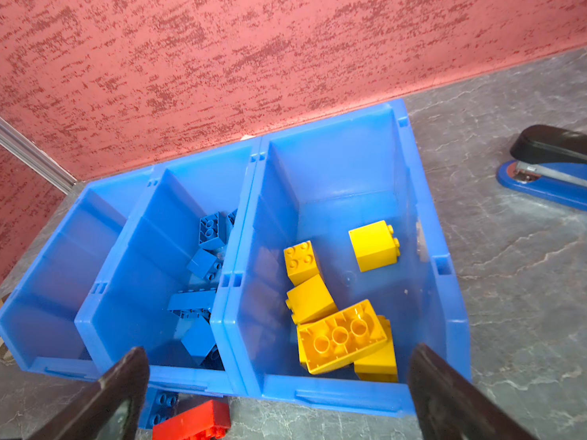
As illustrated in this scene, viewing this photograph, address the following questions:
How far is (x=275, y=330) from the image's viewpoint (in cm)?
25.2

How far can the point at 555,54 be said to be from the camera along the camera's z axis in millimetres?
398

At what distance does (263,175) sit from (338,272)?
0.132m

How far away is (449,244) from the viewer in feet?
0.953

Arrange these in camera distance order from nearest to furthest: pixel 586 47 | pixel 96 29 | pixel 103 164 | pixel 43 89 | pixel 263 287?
pixel 263 287
pixel 586 47
pixel 96 29
pixel 43 89
pixel 103 164

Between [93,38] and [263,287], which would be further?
[93,38]

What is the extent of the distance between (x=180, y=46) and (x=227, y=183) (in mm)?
261

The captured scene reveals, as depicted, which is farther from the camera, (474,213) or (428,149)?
(428,149)

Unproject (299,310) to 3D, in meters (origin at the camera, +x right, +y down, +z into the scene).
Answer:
(0.004, 0.081, 0.261)

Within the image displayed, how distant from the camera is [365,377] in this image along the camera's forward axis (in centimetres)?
22.4

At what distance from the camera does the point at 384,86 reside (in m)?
0.468

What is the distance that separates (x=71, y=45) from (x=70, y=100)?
0.419 ft

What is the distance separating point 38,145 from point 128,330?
0.668 metres

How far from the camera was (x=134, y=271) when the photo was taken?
0.285 meters

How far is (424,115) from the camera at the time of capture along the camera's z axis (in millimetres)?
405

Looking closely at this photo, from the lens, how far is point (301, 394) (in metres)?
0.203

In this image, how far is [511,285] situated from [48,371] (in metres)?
0.493

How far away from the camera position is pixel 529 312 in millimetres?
239

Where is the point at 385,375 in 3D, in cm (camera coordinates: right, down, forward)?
(7.1, 11.4, 21.8)

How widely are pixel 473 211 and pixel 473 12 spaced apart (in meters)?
0.278

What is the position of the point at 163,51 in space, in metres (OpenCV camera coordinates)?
(-0.226, -0.273, 0.439)

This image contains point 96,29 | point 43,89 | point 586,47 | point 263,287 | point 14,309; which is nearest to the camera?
point 263,287

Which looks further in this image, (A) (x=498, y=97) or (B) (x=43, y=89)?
(B) (x=43, y=89)
